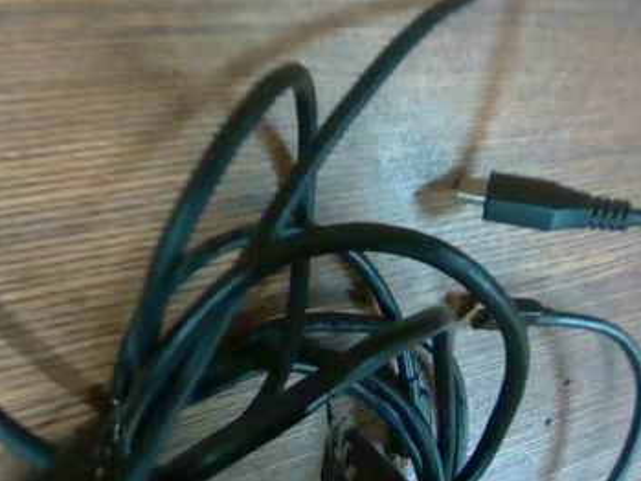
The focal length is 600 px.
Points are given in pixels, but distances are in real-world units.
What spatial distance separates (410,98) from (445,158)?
0.084 feet

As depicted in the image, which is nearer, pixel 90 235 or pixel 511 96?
pixel 90 235

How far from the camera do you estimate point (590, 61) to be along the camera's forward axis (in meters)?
0.248

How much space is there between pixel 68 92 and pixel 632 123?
0.230m

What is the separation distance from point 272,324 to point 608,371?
0.590ft

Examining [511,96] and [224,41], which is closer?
[224,41]

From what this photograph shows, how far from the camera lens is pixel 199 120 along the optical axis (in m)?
0.160

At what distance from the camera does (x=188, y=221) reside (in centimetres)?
15.6

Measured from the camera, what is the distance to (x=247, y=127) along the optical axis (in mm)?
163

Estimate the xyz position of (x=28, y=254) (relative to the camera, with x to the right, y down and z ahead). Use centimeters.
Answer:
(-7.2, 0.3, 13.8)

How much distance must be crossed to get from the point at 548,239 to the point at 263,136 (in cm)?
13.3

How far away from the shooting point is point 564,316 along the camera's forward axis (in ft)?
0.825

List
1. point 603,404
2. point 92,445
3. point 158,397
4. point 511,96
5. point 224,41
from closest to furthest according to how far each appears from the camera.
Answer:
point 92,445 < point 158,397 < point 224,41 < point 511,96 < point 603,404

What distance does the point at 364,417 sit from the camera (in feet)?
0.680

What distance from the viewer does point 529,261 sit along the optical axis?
0.244 m

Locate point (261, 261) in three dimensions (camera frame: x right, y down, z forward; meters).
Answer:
(-0.015, 0.005, 0.150)

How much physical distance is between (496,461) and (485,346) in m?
0.051

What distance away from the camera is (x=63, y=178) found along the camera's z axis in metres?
0.141

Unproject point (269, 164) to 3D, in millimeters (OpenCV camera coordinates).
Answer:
(-15, -22, 173)

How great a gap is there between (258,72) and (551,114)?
127mm

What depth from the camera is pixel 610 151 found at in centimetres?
26.3

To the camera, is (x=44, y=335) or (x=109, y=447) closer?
(x=109, y=447)

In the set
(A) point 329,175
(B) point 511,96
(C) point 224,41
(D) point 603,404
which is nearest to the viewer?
(C) point 224,41
